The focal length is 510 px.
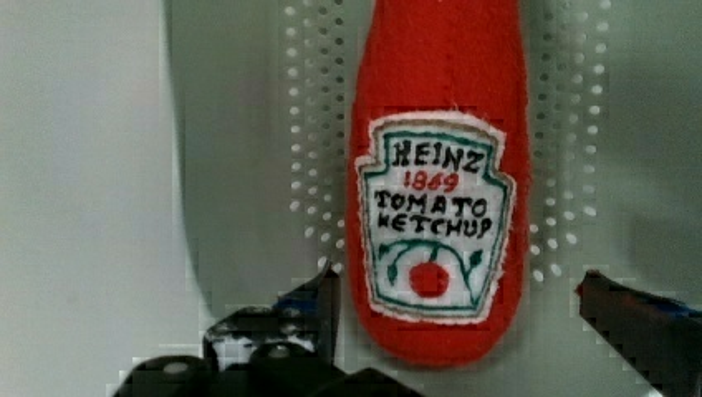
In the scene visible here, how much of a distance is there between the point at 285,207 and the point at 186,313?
0.178ft

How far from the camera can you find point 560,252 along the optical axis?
0.649ft

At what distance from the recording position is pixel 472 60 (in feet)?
0.506

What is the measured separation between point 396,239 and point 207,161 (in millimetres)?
81

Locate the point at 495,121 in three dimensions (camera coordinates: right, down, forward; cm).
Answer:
(4.2, -2.2, 15.7)

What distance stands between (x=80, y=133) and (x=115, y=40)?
0.128 feet

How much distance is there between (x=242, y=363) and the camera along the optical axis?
0.356 feet

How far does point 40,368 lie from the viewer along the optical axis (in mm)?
183

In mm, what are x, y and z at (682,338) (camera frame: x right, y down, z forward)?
(76, 34, 119)

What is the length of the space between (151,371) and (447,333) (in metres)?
0.101

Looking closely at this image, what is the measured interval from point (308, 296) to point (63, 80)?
0.460 ft

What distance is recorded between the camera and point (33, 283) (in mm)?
188

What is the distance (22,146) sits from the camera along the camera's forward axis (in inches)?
7.71

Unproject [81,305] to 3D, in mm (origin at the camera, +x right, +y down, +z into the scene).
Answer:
(-102, 42, 189)

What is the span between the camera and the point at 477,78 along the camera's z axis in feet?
0.508

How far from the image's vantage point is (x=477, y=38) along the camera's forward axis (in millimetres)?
154

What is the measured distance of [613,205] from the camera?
0.195m

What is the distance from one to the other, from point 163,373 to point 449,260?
9.6 cm
